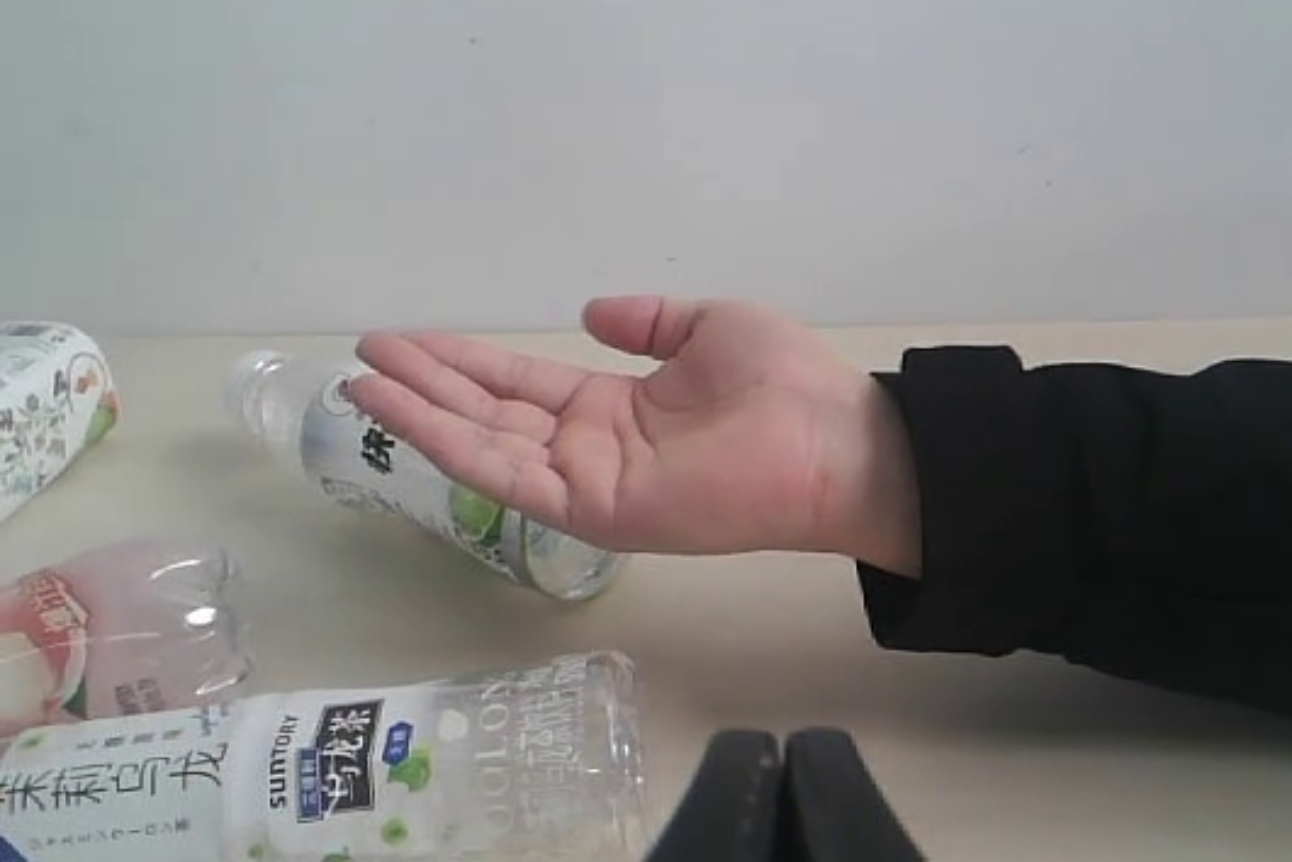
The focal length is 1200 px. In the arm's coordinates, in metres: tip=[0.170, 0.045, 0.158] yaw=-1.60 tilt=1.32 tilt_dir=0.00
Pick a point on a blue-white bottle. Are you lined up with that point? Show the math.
Blue-white bottle: at (293, 787)
Spot straight below the gripper: below the image
Gap right in the image: about -0.133 m
Gap up in the image: about 0.133 m
Image right, in the arm's axes = (cos(yaw), sin(yaw)) = (cos(-1.60), sin(-1.60)) = (-0.029, -1.000)
Image up, in the arm's axes = (-sin(yaw), cos(yaw)) = (1.000, -0.029)
Move = gap right * image right + gap up * image up = -0.133 * (-0.029, -1.000) + 0.133 * (1.000, -0.029) = (0.137, 0.129) m
New position = tip + move = (0.170, 0.045) + (0.137, 0.129) = (0.307, 0.174) m
Distance to move = sqrt(0.137^2 + 0.129^2) = 0.188 m
Lined up (within 0.02 m)? 0.188 >= 0.02, so no
